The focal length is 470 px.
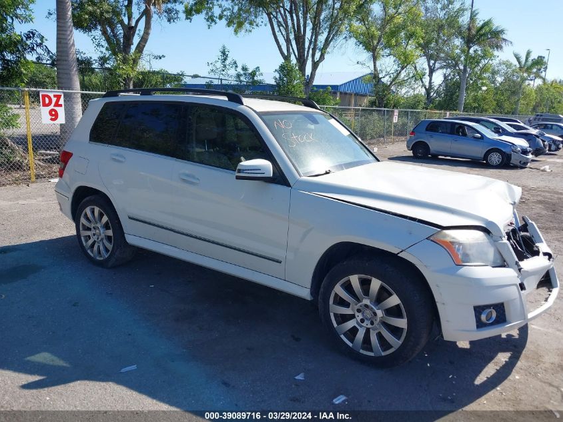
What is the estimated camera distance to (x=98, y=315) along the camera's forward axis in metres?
4.19

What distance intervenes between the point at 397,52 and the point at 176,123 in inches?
1121

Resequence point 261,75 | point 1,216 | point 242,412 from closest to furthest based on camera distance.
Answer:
point 242,412 < point 1,216 < point 261,75

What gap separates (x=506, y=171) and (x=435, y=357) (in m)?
13.5

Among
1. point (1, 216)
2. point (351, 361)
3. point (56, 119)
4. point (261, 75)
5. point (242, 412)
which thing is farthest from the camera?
point (261, 75)

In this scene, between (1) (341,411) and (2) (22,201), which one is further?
(2) (22,201)

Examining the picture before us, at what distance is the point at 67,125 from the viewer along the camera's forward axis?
36.5 feet

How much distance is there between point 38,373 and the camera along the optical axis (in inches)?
129

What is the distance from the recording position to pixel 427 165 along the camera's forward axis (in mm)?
15996

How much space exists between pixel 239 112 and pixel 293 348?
207cm

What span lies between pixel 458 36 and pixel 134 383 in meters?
44.4

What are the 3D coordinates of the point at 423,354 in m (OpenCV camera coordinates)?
(1.12, 1.13, 3.71)

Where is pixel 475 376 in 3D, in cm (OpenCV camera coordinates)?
(142, 121, 344)

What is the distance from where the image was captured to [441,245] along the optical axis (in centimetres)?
308

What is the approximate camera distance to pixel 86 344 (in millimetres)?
3684

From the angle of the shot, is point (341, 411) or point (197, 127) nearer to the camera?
point (341, 411)

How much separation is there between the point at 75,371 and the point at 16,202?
5.89 meters

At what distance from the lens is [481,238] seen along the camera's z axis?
3.16 m

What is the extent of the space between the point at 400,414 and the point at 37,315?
3149mm

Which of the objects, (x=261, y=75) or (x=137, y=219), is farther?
(x=261, y=75)

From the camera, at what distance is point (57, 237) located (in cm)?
633

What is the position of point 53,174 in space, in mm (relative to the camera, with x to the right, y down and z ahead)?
(-5066, -813, 10418)

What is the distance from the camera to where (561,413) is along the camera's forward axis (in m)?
3.05
